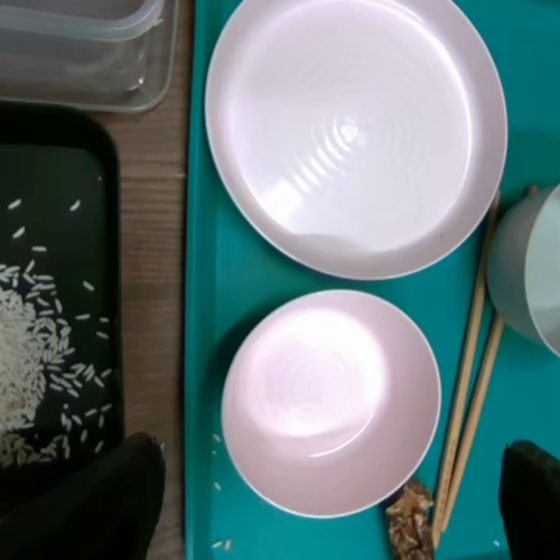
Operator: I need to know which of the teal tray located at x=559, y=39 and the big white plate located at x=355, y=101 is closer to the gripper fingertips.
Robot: the big white plate
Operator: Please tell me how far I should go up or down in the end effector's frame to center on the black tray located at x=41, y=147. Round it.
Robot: up by 2 cm
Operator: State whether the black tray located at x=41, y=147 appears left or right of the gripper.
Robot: left
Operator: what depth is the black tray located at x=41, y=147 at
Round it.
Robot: 26 cm
